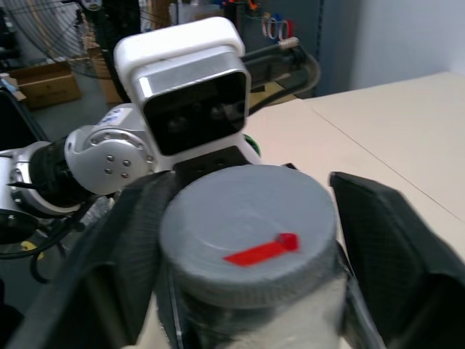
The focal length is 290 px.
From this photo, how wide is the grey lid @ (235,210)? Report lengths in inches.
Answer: 1.7 in
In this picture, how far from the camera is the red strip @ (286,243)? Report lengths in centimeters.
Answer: 6.5 cm
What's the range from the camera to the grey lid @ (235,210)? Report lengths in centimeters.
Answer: 7.5 cm
